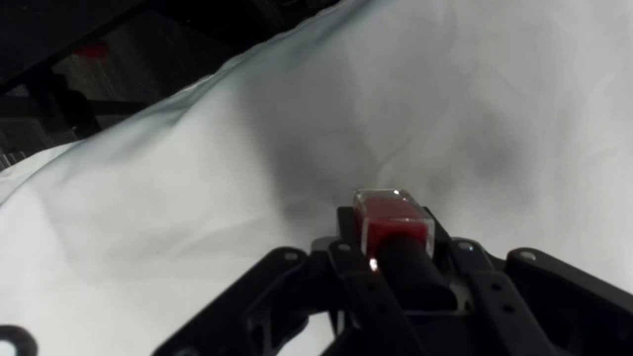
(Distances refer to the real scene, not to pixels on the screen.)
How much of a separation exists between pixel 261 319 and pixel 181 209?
127 mm

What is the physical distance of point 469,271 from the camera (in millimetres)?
107

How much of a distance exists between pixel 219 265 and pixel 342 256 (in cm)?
11.4

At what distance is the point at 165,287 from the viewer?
0.22 m

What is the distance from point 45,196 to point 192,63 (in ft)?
3.13

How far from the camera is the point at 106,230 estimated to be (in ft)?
0.69

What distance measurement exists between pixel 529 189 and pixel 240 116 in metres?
0.15

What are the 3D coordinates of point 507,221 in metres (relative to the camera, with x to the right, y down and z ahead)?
(0.099, 0.022, 0.191)

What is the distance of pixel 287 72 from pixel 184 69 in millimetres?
1008

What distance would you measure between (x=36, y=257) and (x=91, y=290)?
1.51 inches

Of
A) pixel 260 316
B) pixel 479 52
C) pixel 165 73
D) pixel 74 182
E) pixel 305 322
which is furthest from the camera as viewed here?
pixel 165 73

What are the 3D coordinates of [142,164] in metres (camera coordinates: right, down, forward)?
(-0.098, -0.008, 0.201)

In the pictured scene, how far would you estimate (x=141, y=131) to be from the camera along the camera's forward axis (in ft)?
0.66

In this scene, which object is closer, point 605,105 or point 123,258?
point 605,105

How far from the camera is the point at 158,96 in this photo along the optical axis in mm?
1104

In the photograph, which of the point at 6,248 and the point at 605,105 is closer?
the point at 605,105

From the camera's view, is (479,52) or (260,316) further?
(479,52)

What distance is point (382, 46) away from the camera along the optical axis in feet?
0.58

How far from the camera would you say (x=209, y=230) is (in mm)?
206

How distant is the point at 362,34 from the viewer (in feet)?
0.58

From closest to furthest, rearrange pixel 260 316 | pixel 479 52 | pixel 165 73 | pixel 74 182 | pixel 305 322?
1. pixel 260 316
2. pixel 305 322
3. pixel 479 52
4. pixel 74 182
5. pixel 165 73

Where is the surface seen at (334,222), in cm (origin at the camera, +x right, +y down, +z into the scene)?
(0.9, 2.3, 19.9)

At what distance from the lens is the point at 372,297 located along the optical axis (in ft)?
0.30
